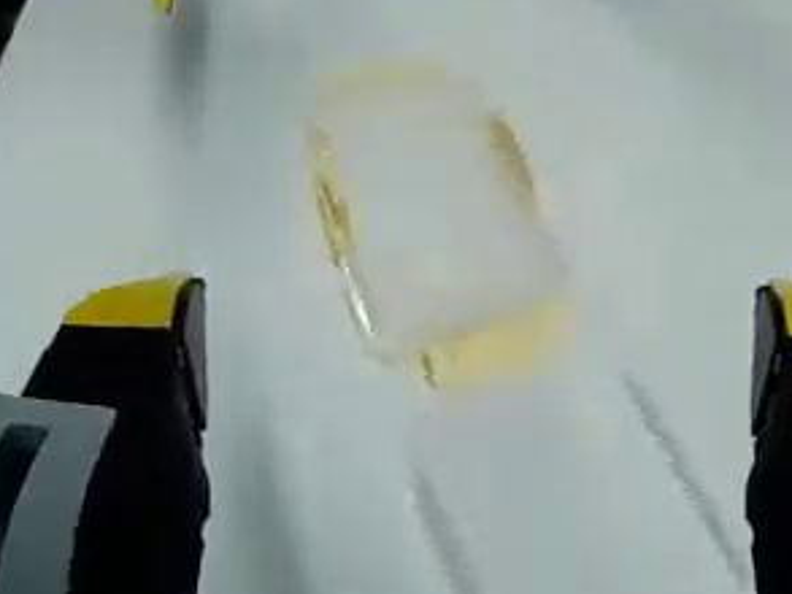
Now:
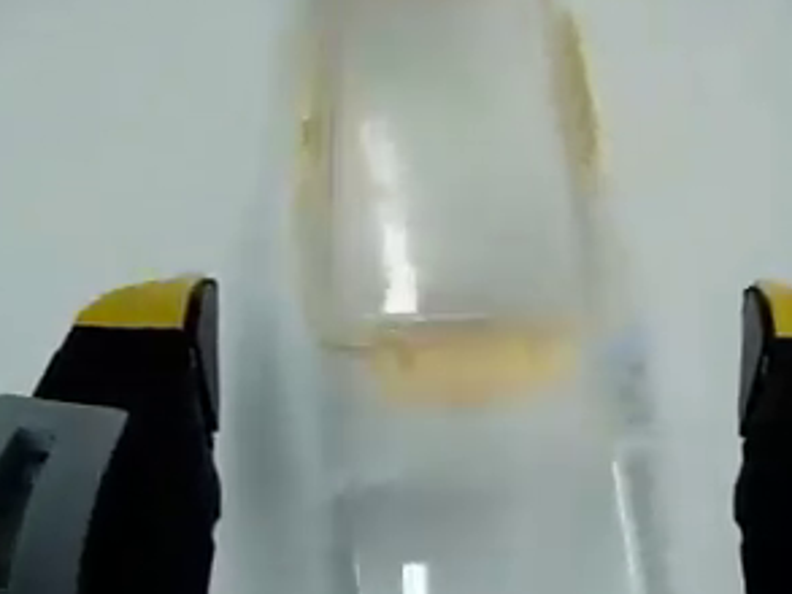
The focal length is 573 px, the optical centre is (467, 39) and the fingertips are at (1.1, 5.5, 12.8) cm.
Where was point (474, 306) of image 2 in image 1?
[475, 312]
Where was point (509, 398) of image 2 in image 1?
[518, 376]
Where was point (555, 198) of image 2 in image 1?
[516, 232]
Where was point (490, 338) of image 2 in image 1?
[492, 332]
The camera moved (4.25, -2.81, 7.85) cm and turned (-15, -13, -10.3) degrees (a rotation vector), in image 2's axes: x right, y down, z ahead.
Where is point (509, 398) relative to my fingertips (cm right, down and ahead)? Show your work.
Same point in image 1: (518, 376)
Lens distortion: large, but it has little effect on this depth
Corrected for the turn = (518, 376) rotated by (15, 13, 10.3) degrees = (596, 220)
Disparity in y = 220 - 398 = -178 px
Pixels from centre = 220 - 39 = 181 px
Depth = (focal length · move down - pixels from centre · move ahead) / disparity = (573 · (-2.81) - 181 · 7.85) / (-178) = (-1610.13 - 1420.85) / (-178) = -3030.98 / (-178) = 17.0 cm
Right of the camera ≈ 1.5 cm
Down from the camera ≈ 12.5 cm
From the fingertips = (right, down, depth) - fingertips = (1.5, 12.5, 17.0) - (1.1, 5.5, 12.8) = (0.4, 7.0, 4.2) cm
Would the fingertips close on that exact spot? no
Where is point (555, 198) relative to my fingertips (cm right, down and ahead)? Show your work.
Same point in image 1: (516, 232)
Lens distortion: small
Corrected for the turn = (516, 232) rotated by (15, 13, 10.3) degrees = (623, 97)
Disparity in y = 97 - 198 = -101 px
Pixels from centre = 97 - 39 = 58 px
Depth = (focal length · move down - pixels from centre · move ahead) / disparity = (573 · (-2.81) - 58 · 7.85) / (-101) = (-1610.13 - 455.3) / (-101) = -2065.43 / (-101) = 20.4 cm
Right of the camera ≈ 3.2 cm
Down from the camera ≈ 5.9 cm
From the fingertips = (right, down, depth) - fingertips = (3.2, 5.9, 20.4) - (1.1, 5.5, 12.8) = (2.1, 0.4, 7.6) cm
Would the fingertips close on that exact spot? no
